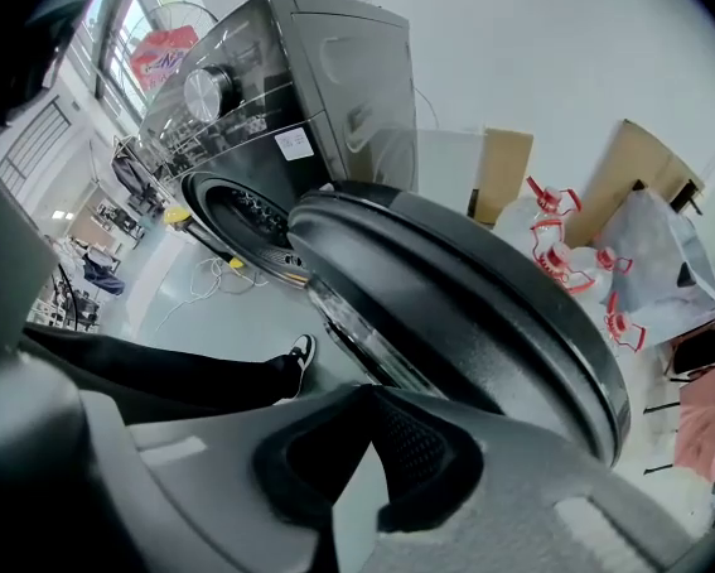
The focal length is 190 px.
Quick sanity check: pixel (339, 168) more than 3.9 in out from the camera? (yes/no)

Yes.

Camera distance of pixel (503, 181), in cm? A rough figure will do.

Around 65 cm.

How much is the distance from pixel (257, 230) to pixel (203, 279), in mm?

That's roughly 959 mm.

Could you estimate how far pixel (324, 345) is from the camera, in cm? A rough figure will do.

The camera is 81 cm from pixel (324, 345).

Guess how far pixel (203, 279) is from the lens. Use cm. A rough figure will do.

Pixel (203, 279) sits about 120 cm away.

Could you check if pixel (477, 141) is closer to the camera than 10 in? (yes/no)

No.

